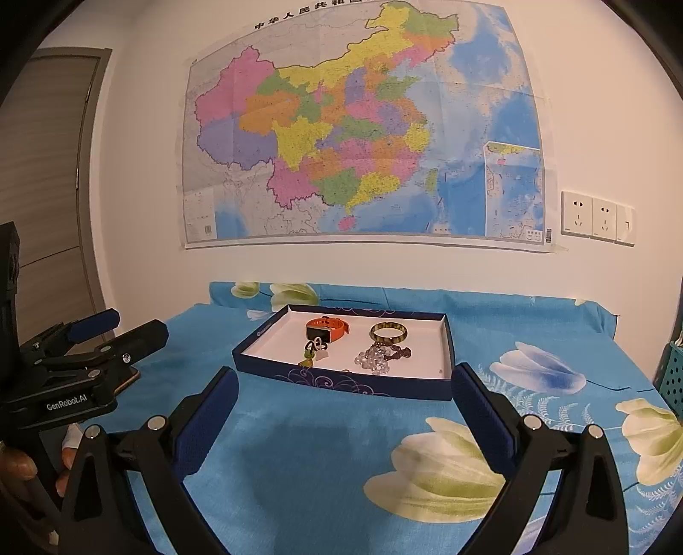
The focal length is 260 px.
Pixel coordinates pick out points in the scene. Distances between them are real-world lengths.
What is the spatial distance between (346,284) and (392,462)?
15.64 inches

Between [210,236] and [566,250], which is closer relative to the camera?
[566,250]

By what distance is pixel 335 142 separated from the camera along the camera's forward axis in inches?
18.16

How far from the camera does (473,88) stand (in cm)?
34.3

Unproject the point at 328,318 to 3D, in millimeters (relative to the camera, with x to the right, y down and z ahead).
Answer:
(-25, 40, 462)

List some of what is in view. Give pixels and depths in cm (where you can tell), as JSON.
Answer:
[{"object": "teal perforated basket", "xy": [672, 369]}, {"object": "green bangle", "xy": [387, 333]}, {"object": "pale bead bracelet", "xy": [378, 357]}, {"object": "shallow dark blue box", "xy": [342, 382], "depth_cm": 29.9}, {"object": "large map", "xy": [363, 137], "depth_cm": 44.2}, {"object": "phone-like slab", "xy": [130, 380], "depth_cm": 29.0}]

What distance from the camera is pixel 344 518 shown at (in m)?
0.15

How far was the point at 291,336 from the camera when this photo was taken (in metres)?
0.44

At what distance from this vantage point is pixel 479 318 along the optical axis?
1.498ft

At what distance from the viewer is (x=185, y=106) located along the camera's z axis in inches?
20.62

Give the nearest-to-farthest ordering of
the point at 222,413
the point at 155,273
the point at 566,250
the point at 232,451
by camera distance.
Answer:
the point at 222,413 < the point at 232,451 < the point at 566,250 < the point at 155,273

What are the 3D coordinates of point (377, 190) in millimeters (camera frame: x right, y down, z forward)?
(67, -202, 473)

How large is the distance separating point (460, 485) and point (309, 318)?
1.259 feet

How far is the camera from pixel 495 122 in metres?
0.36

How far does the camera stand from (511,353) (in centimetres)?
33.6

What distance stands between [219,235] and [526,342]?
722 millimetres

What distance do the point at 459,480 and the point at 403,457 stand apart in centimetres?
5.9

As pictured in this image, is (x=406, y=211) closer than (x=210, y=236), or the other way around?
(x=406, y=211)
